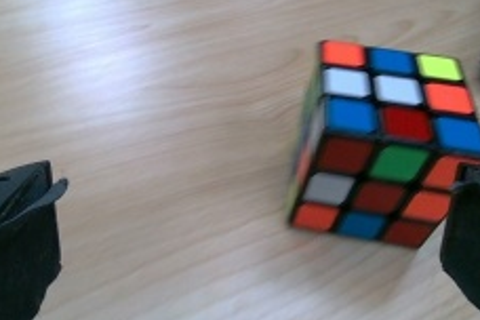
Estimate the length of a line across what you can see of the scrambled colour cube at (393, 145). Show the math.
Actual size ~ 7.4 cm
Opposite edges: (378, 239), (409, 54)
Apparent size = sqrt((409 - 378)**2 + (239 - 54)**2) = 188 px
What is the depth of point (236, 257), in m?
0.18
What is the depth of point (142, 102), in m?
0.24
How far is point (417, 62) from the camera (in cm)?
17.6
